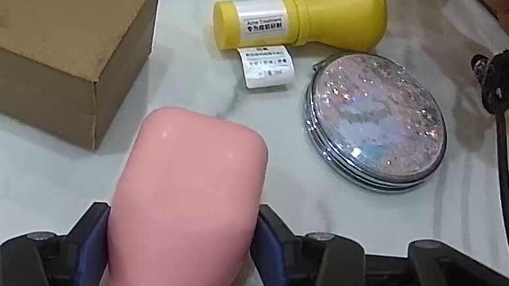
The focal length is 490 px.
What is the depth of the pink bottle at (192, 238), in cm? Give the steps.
True size ≈ 3.8 cm
Edges: (108, 222), (249, 250)
Apparent size = √((249 − 108)² + (250 − 222)²) = 144 px
Distance from the camera = focal length × true size / apparent size = 490 × 3.8 / 144 = 12.9 cm
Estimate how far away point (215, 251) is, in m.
0.120
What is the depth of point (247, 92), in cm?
21.7
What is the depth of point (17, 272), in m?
0.086
